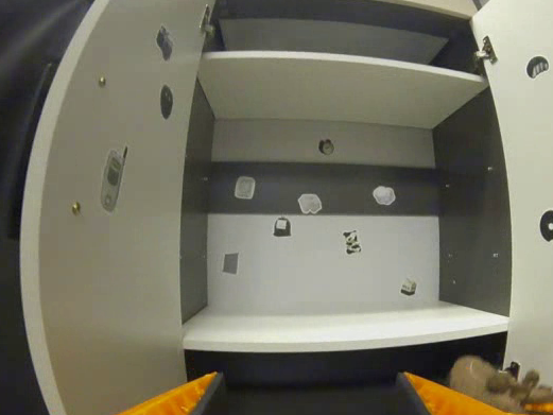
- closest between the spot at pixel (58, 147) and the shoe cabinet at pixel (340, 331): The spot at pixel (58, 147).
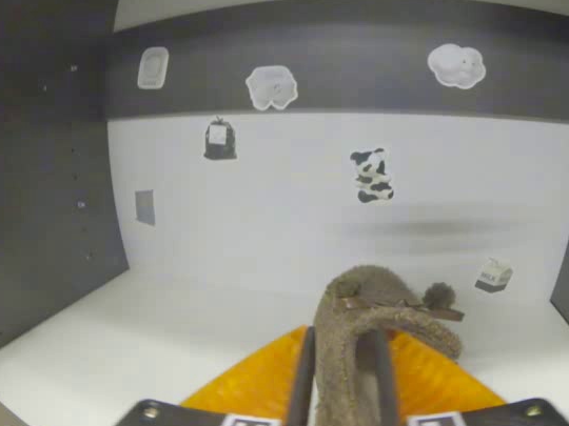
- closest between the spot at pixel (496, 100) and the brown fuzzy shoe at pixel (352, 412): The brown fuzzy shoe at pixel (352, 412).
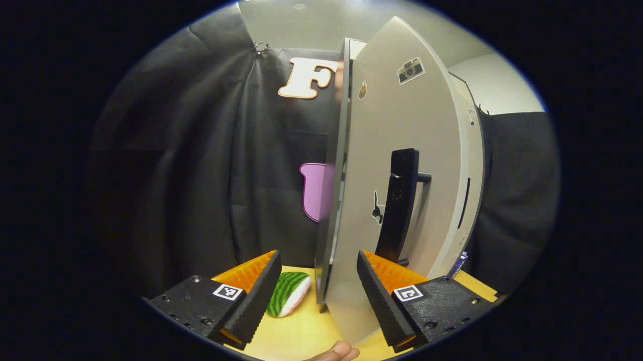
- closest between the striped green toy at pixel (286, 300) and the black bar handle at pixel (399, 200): The black bar handle.
